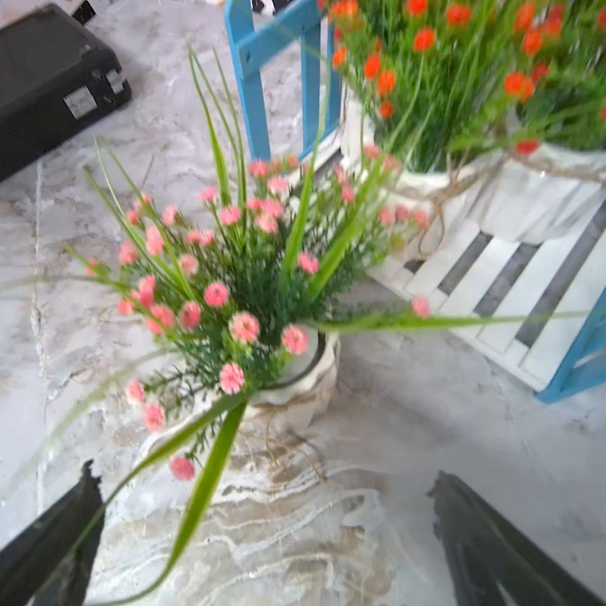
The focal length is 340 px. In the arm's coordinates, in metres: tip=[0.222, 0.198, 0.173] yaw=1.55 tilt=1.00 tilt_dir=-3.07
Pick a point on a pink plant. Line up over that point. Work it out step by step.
Pink plant: at (232, 375)
Where the gripper would land: (304, 507)
Offset right in the picture: about -0.018 m
Offset up in the picture: about 0.038 m
Picture right, in the arm's axes = (cos(yaw), sin(yaw)) = (cos(1.55), sin(1.55)) = (0.021, 1.000)
Picture up, in the arm's axes = (-sin(yaw), cos(yaw)) = (-1.000, 0.021)
Move = offset right * picture right + offset up * picture up = -0.018 * (0.021, 1.000) + 0.038 * (-1.000, 0.021) = (-0.038, -0.017) m
Target = tip + move = (0.222, 0.198) + (-0.038, -0.017) = (0.184, 0.181) m
Distance to move = sqrt((-0.038)^2 + (-0.017)^2) = 0.042 m
Lined up already (within 0.02 m)? 0.042 >= 0.02, so no
